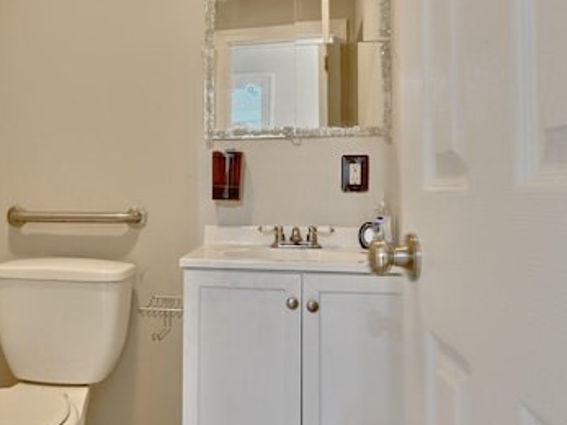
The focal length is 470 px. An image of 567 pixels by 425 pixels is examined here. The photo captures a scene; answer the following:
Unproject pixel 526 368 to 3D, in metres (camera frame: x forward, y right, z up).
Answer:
(0.44, 0.19, -0.13)

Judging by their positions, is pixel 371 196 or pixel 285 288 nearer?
pixel 285 288

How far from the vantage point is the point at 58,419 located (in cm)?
116

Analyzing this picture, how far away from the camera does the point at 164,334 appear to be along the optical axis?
5.59ft

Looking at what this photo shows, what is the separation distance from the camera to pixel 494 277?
485 mm

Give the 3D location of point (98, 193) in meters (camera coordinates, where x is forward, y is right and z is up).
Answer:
(1.69, -0.71, 0.07)

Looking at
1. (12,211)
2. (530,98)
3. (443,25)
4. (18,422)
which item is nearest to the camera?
(530,98)

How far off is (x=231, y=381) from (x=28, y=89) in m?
1.33

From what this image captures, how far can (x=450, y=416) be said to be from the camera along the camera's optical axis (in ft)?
1.99

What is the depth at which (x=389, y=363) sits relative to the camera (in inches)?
52.2

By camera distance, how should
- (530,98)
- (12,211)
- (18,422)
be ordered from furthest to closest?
(12,211)
(18,422)
(530,98)

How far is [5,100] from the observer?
1668mm

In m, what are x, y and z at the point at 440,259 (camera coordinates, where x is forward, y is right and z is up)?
(0.63, 0.18, -0.06)

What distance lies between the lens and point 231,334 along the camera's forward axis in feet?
4.31

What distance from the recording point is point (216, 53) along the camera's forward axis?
1.71 m

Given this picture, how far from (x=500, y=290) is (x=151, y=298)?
1.42m

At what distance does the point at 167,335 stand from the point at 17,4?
1442 millimetres

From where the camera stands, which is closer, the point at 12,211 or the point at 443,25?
the point at 443,25

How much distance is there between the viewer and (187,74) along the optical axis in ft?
5.57

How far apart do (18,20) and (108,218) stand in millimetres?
891

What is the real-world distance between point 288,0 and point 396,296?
1.10 meters

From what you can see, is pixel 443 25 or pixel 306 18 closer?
pixel 443 25

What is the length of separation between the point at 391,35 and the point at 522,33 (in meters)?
1.38
